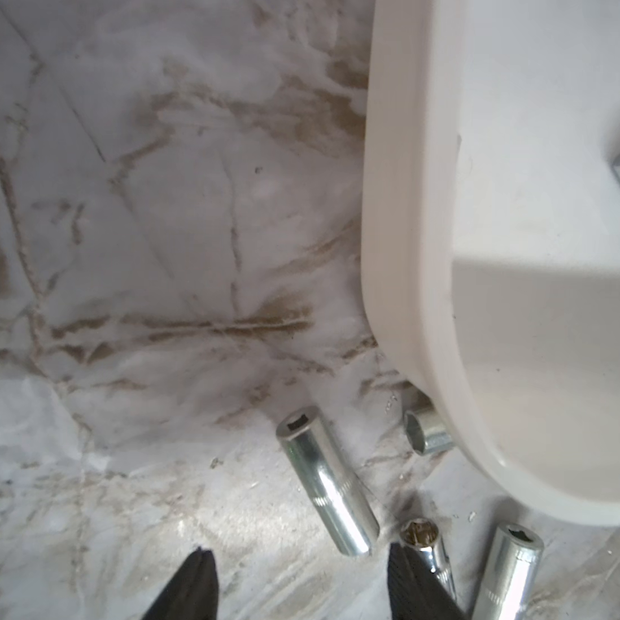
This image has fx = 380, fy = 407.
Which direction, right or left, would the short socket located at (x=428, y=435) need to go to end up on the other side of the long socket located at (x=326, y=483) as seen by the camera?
left
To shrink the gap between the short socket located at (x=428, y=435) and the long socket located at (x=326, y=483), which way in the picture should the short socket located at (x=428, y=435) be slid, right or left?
left
